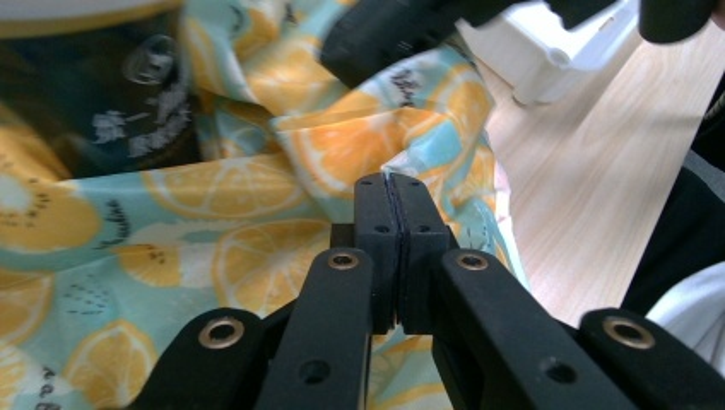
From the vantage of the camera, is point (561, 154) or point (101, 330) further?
point (561, 154)

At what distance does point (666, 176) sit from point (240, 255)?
0.963 ft

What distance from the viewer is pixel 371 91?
0.356 feet

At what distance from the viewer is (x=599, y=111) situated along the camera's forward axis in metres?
0.275

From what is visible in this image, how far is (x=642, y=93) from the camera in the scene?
0.989ft

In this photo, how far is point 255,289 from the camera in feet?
0.420

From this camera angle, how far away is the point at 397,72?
0.108 meters

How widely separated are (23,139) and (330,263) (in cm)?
8.2

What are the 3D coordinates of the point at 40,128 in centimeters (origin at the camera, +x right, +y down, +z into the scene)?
(-7.4, -1.8, 8.5)

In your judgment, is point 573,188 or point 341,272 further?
point 573,188

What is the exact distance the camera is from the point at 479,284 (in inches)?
2.64

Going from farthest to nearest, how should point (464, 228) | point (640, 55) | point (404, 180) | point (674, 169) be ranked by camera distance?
point (640, 55)
point (674, 169)
point (464, 228)
point (404, 180)

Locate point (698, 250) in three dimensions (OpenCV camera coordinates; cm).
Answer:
(28.9, 3.9, 31.7)

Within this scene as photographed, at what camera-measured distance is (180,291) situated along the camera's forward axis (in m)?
0.121

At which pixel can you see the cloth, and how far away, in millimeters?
(212,197), 121 millimeters

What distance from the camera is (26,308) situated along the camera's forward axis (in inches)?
4.10

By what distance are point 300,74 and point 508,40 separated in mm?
165

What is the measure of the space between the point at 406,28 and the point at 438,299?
7.7cm
